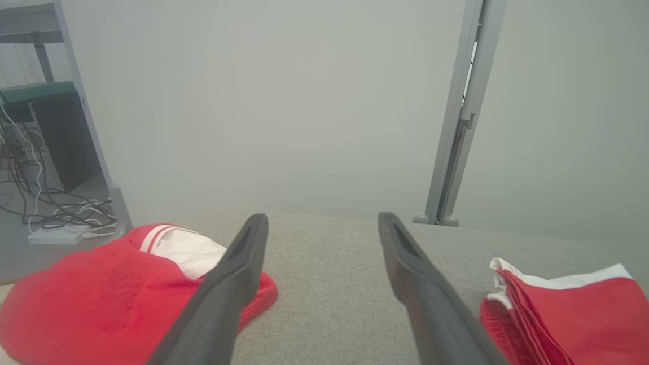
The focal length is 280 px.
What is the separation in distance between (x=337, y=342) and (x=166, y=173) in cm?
79.6

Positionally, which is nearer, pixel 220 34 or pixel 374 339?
pixel 374 339

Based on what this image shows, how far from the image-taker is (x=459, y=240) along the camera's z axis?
39.5 cm

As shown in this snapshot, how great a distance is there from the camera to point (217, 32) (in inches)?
25.85

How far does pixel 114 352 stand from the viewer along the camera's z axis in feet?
0.59

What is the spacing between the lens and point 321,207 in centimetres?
77.8

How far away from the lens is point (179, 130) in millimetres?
770

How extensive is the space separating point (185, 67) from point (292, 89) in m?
0.28

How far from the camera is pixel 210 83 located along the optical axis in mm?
704

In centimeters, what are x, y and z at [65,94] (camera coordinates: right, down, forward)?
(-126.1, -43.1, 132.4)

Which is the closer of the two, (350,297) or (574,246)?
(350,297)

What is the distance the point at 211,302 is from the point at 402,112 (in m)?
0.65

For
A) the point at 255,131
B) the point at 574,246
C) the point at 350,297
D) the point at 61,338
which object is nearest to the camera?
the point at 61,338

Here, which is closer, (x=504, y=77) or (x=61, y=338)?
(x=61, y=338)

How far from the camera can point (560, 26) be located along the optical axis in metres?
0.54

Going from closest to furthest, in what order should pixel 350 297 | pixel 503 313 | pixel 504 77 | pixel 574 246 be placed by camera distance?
pixel 503 313 → pixel 350 297 → pixel 574 246 → pixel 504 77

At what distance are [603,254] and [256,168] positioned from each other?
2.390 feet

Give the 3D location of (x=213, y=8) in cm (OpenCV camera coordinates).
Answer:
(-25.1, -39.3, 63.9)

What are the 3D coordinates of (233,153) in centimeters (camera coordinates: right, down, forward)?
(-25.1, -7.8, 76.5)

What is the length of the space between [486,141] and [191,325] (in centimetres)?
72.4

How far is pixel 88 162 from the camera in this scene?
149.3cm

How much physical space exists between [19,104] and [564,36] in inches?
74.14

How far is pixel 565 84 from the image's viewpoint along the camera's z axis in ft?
1.87
